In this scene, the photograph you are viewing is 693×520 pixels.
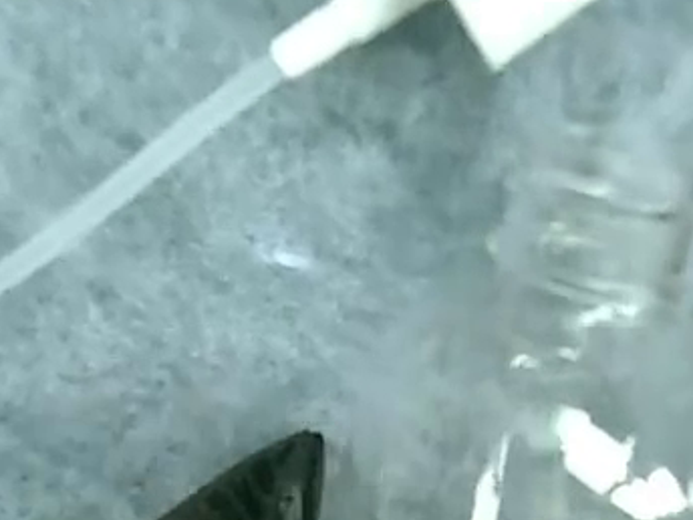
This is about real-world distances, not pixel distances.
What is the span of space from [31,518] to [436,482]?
2.13 inches

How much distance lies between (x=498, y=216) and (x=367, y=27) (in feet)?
0.092

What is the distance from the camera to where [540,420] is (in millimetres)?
114

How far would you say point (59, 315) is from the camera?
114mm

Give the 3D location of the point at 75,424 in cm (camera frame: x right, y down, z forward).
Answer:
(-3.5, 2.1, 11.8)

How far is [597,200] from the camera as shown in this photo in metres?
0.105

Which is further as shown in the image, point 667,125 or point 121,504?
point 121,504

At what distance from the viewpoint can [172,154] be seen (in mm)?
107

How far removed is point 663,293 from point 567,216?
0.016 m

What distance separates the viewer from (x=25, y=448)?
12.0cm

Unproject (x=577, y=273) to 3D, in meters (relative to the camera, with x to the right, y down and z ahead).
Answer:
(0.028, 0.002, 0.108)

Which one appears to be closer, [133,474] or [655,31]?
[655,31]

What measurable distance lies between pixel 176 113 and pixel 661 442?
0.239ft

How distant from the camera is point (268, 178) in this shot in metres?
0.107

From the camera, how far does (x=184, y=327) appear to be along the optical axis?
0.113 m

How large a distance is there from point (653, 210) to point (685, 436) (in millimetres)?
31

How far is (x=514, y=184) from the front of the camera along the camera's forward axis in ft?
0.345

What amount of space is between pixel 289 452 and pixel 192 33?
5.1 cm

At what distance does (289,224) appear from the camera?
0.108 metres

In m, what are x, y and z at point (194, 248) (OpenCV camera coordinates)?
(-0.018, -0.001, 0.110)
